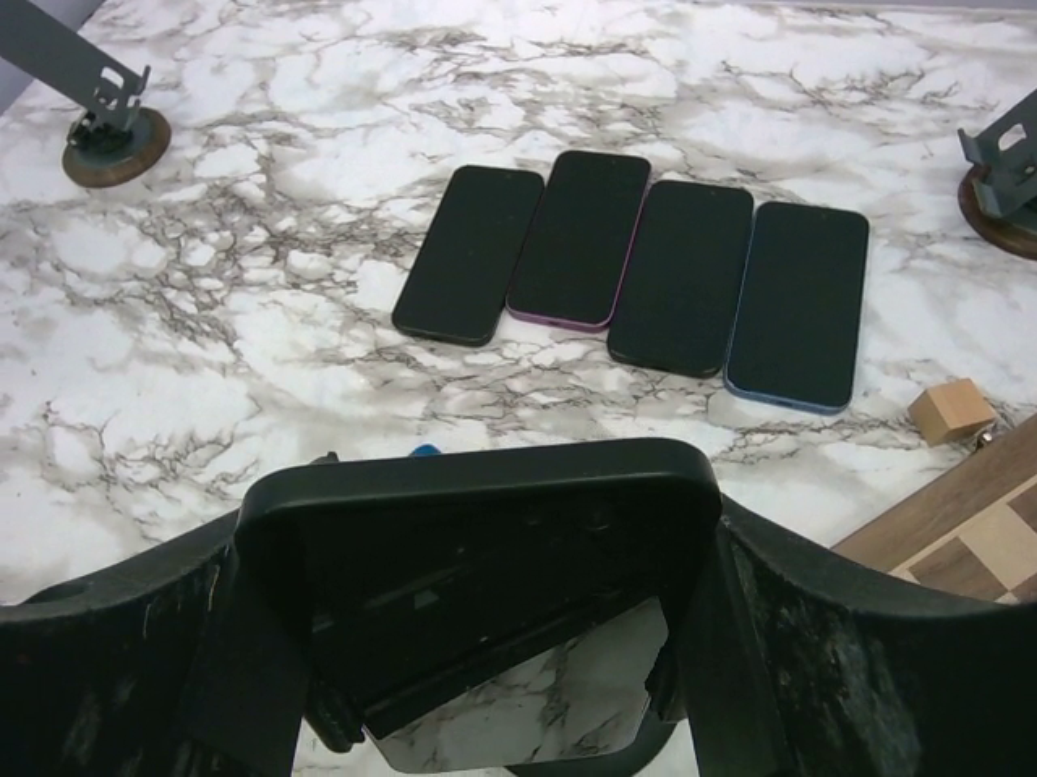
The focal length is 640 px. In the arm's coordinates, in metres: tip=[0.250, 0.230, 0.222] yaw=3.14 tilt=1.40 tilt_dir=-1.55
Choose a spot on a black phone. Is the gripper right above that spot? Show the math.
Black phone: at (678, 298)
Going straight down, the gripper lands at: (569, 629)
Gap right in the image ≈ 0.078 m
Gap up in the image ≈ 0.192 m
Image right, in the arm's axes = (cos(yaw), sin(yaw)) = (cos(3.14), sin(3.14)) = (-1.000, 0.002)
Image up, in the arm's axes = (-sin(yaw), cos(yaw)) = (-0.002, -1.000)
Move = gap right · image right + gap up · image up = 0.078 · (-1.000, 0.002) + 0.192 · (-0.002, -1.000) = (-0.078, -0.192) m
Goal = tip + move = (0.250, 0.230) + (-0.078, -0.192) = (0.172, 0.038) m
Length of the move = √((-0.078)² + (-0.192)²) = 0.207 m
Lined up (within 0.02 m)? 0.207 ≥ 0.02, so no
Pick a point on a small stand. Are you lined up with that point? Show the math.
Small stand: at (998, 186)
Going straight down, the gripper lands at: (569, 629)
Gap right in the image ≈ 0.276 m
Gap up in the image ≈ 0.238 m
Image right, in the arm's axes = (cos(yaw), sin(yaw)) = (cos(3.14), sin(3.14)) = (-1.000, 0.002)
Image up, in the arm's axes = (-sin(yaw), cos(yaw)) = (-0.002, -1.000)
Move = gap right · image right + gap up · image up = 0.276 · (-1.000, 0.002) + 0.238 · (-0.002, -1.000) = (-0.276, -0.237) m
Goal = tip + move = (0.250, 0.230) + (-0.276, -0.237) = (-0.026, -0.007) m
Length of the move = √((-0.276)² + (-0.237)²) = 0.364 m
Lined up (within 0.02 m)? 0.364 ≥ 0.02, so no
